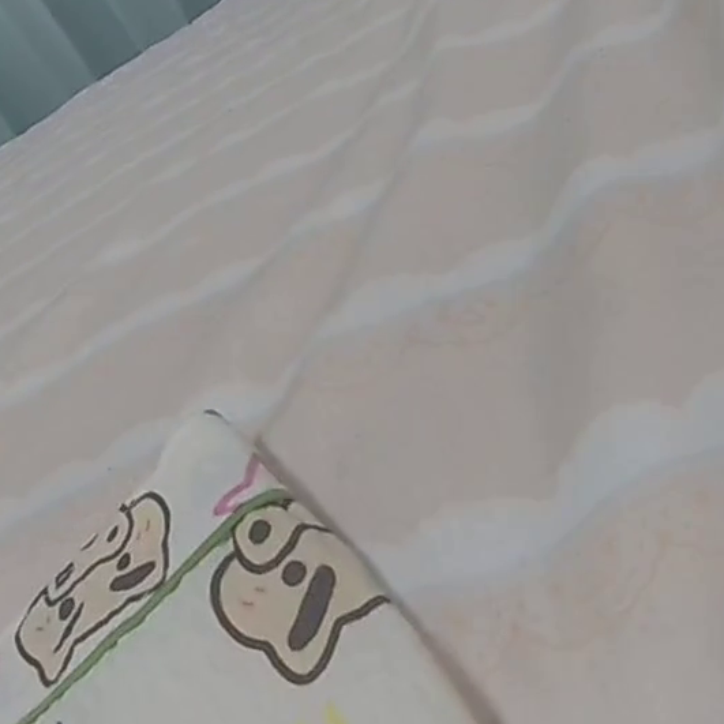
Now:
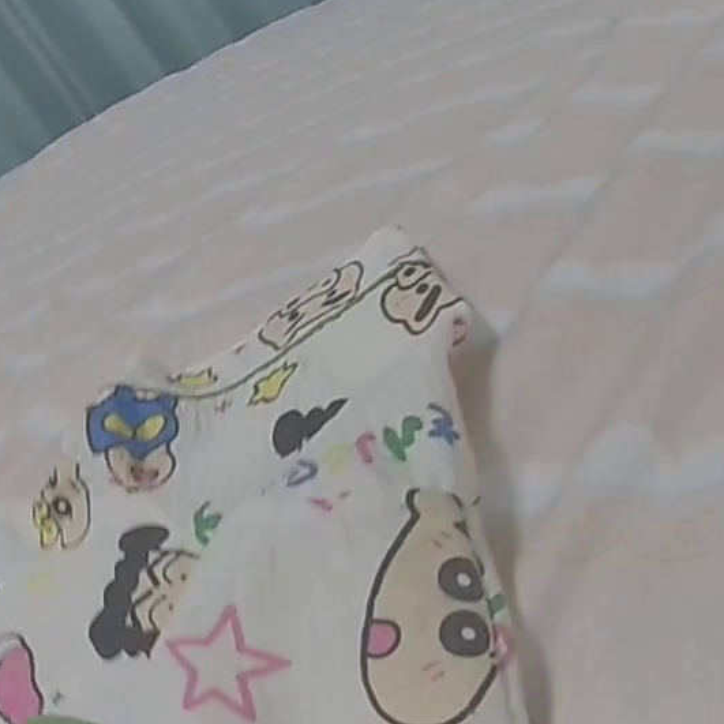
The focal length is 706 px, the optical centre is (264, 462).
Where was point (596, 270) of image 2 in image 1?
[652, 395]
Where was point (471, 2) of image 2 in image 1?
[206, 84]
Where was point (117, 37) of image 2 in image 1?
out of view
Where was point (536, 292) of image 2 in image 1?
[564, 460]
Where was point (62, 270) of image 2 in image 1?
out of view
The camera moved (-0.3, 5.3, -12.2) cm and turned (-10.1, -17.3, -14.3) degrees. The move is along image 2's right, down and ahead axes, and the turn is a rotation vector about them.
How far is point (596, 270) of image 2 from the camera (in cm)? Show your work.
Match in image 1: (652, 395)
Lens distortion: too large to triangulate
Depth by eye ≈ 21.0 cm
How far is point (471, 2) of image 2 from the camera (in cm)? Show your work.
Match in image 1: (206, 84)
Lens distortion: too large to triangulate
Depth by eye ≈ 54.9 cm
